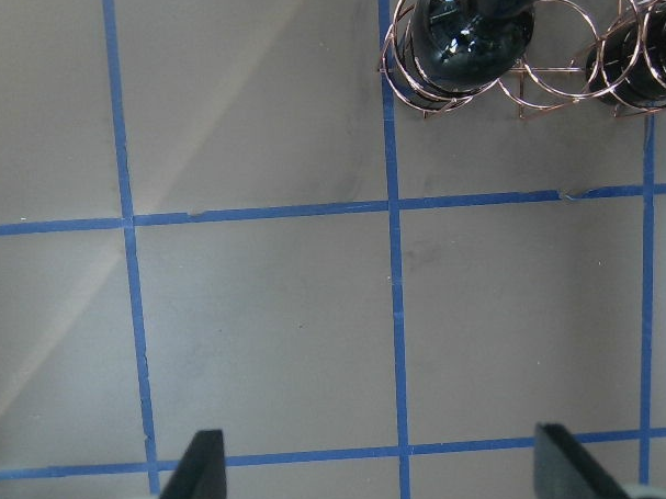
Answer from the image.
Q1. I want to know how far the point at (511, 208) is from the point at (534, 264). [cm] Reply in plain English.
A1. Straight-line distance, the point at (511, 208) to the point at (534, 264): 5.8 centimeters.

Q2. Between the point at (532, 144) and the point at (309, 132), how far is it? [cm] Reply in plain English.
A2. The Euclidean distance from the point at (309, 132) to the point at (532, 144) measures 20.3 centimeters.

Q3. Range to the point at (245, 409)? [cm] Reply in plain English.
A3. The camera depth at the point at (245, 409) is 49.0 centimeters.

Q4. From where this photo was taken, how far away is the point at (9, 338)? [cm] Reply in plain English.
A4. The point at (9, 338) lies at roughly 48.2 centimeters from the camera.

